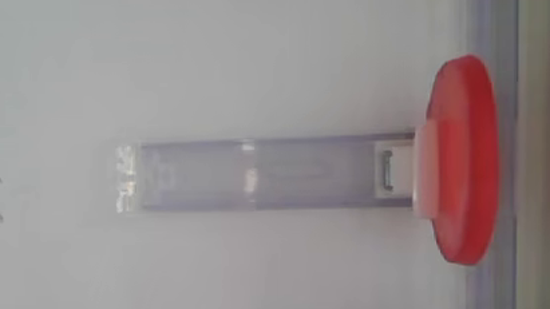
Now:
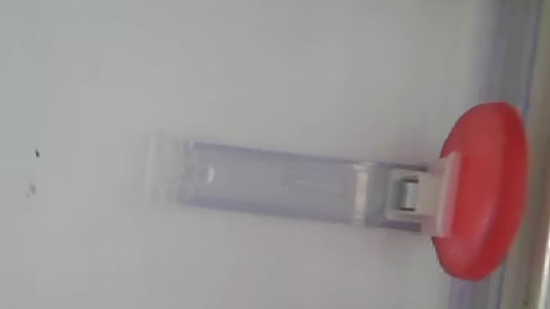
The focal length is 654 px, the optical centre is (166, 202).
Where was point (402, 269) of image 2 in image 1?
[403, 250]
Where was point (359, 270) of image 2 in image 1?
[354, 257]
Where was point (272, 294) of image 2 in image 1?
[261, 295]
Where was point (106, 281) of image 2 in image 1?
[86, 301]
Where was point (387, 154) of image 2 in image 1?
[368, 124]
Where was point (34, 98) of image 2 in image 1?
out of view
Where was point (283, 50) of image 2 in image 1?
[234, 27]
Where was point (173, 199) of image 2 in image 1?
[141, 207]
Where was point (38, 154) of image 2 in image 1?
out of view
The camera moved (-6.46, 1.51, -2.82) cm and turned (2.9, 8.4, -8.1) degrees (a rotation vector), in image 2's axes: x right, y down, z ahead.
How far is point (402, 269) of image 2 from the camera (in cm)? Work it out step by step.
Same point in image 1: (403, 250)
Lens distortion: small
With the camera's turn undone = (403, 250) rotated by (-2.9, -8.4, 8.1) degrees = (290, 306)
Disparity in x = 290 - 402 = -112 px
Pixels from centre = 290 - 166 = 124 px
Depth = (focal length * move right - pixels from centre * move ahead) / disparity = (654 * (-6.46) - 124 * (-2.82)) / (-112) = (-4224.84 - (-349.68)) / (-112) = -3875.16 / (-112) = 34.6 cm
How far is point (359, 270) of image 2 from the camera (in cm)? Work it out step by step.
Same point in image 1: (354, 257)
Lens distortion: small
With the camera's turn undone = (354, 257) rotated by (-2.9, -8.4, 8.1) degrees = (243, 307)
Disparity in x = 243 - 359 = -116 px
Pixels from centre = 243 - 166 = 77 px
Depth = (focal length * move right - pixels from centre * move ahead) / disparity = (654 * (-6.46) - 77 * (-2.82)) / (-116) = (-4224.84 - (-217.14)) / (-116) = -4007.7 / (-116) = 34.5 cm
